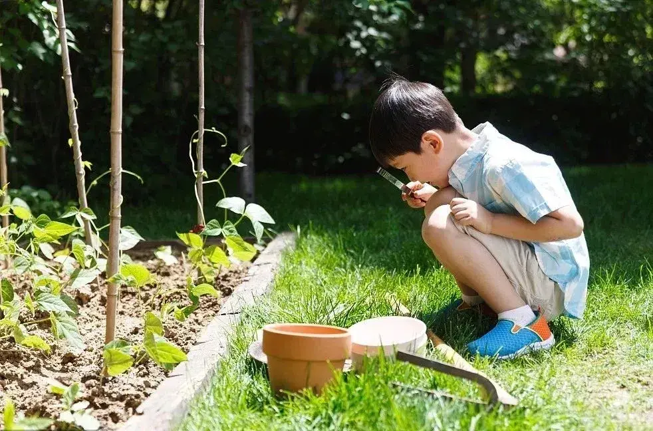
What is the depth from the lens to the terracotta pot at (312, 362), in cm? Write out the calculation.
Opposite edges: (262, 348), (350, 348)
Real span parallel to the image plane ≈ 19.2 cm
Span in pixels = 350 - 262 = 88 px
Focal length ≈ 750 px
Distance from the camera = focal length * real span / span in pixels = 750 * 19.2 / 88 = 163.6 cm
